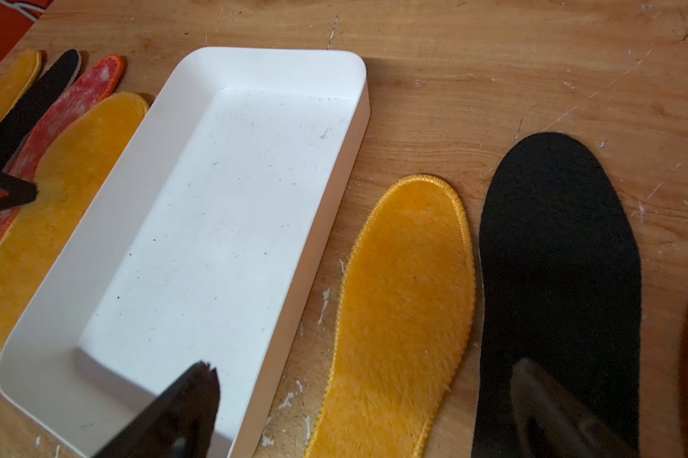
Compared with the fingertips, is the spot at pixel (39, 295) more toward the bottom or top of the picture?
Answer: top
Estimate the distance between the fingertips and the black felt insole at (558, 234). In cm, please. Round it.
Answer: 15 centimetres
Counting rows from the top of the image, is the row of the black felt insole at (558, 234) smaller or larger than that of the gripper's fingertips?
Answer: smaller
